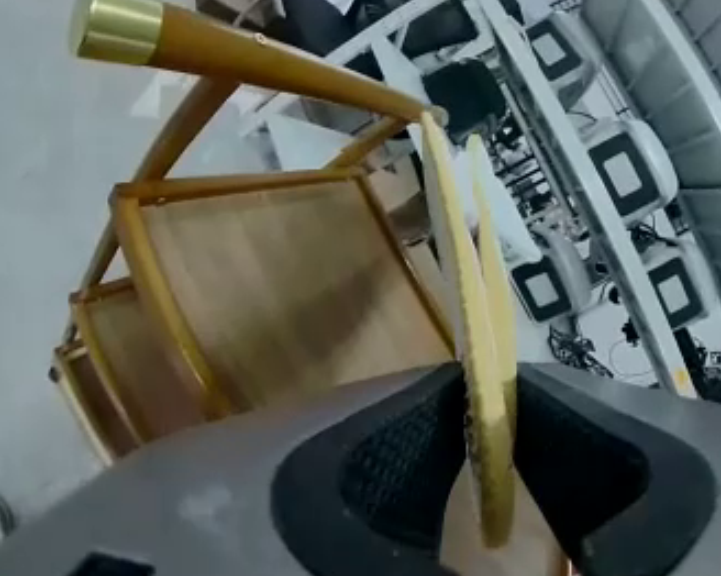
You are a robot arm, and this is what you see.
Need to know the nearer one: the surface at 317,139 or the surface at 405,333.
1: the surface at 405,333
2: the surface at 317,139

1

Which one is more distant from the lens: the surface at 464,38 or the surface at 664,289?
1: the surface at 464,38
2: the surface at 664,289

1

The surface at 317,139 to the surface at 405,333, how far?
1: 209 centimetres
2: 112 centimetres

2

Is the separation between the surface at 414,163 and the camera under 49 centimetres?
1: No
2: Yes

1

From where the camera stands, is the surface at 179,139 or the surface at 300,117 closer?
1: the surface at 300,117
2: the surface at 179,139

2

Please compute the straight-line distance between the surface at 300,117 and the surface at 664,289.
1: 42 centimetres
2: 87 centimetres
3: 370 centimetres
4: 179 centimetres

4

